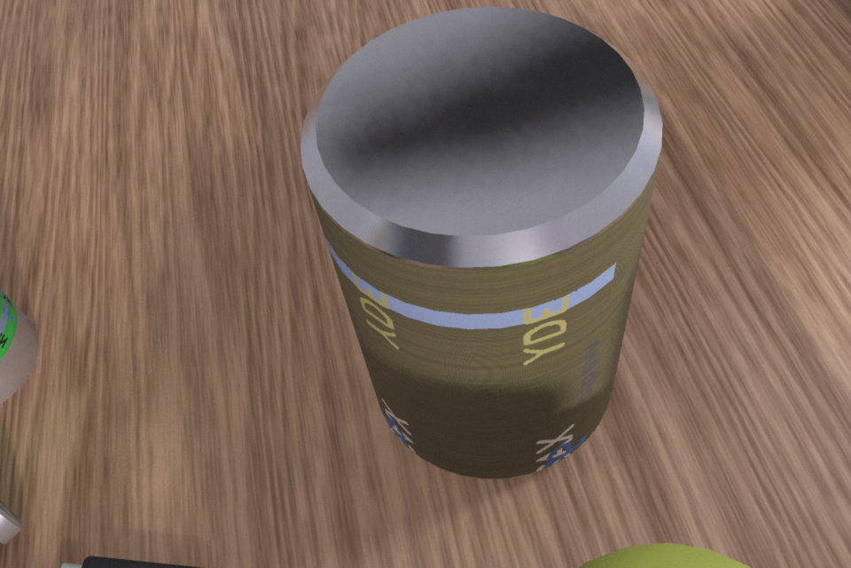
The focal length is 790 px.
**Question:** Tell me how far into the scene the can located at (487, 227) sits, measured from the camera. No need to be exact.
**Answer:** Close to 142 mm.

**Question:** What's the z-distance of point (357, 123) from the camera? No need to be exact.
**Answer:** Close to 161 mm.

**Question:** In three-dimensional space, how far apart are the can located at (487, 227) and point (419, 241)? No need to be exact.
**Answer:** approx 12 mm

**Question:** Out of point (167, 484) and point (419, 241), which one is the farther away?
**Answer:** Point (167, 484), by depth.

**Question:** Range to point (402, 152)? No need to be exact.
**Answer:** Maybe 155 mm.

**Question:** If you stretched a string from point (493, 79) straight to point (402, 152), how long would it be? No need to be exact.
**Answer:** They're about 27 mm apart.

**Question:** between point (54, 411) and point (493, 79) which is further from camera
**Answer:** Point (54, 411) is further.

